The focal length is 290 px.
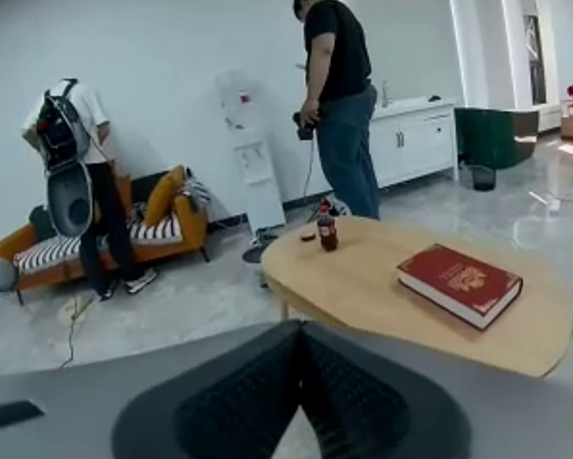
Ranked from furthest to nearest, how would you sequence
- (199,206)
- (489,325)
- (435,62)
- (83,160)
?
1. (435,62)
2. (199,206)
3. (83,160)
4. (489,325)

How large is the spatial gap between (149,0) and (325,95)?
1847 millimetres

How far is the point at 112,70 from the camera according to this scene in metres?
2.042

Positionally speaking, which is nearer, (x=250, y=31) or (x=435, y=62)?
(x=250, y=31)

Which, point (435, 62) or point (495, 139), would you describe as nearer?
point (495, 139)

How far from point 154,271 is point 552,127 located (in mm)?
5265

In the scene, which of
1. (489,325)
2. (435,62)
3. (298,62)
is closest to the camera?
(489,325)

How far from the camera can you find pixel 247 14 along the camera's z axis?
6.864 ft

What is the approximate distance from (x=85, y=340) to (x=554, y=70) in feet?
19.771

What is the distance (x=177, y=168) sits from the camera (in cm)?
229.7

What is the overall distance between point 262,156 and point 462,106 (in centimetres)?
258.4

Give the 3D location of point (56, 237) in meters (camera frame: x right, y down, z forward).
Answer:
(-2.037, 0.129, 2.262)

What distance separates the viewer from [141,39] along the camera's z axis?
200.0 centimetres

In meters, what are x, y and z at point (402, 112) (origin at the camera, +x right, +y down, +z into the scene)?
(0.968, -0.959, 2.170)

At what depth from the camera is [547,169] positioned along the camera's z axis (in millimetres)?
2202

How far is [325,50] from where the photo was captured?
4.401 feet

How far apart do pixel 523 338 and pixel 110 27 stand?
3.099m

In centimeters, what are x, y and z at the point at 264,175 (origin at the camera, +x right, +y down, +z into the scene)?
(-18.1, -43.0, 230.9)

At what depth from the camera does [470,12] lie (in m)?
2.407

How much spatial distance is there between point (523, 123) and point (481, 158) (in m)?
0.628

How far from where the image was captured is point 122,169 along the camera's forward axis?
2360 mm

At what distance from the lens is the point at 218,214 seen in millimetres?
2675

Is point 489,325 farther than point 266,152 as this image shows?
No
